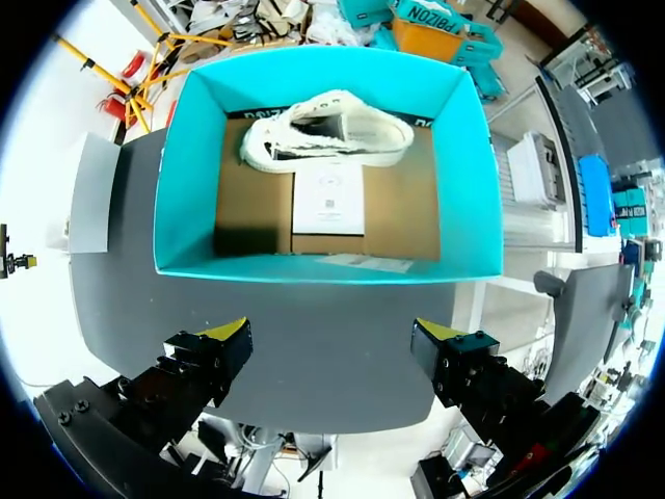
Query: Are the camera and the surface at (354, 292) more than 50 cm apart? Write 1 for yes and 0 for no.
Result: 0
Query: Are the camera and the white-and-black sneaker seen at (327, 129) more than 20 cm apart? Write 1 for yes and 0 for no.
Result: 1
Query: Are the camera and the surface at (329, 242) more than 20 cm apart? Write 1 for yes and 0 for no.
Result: 1
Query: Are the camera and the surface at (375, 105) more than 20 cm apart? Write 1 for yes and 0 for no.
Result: 1
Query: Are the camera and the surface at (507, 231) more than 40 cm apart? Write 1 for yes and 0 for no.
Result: 1
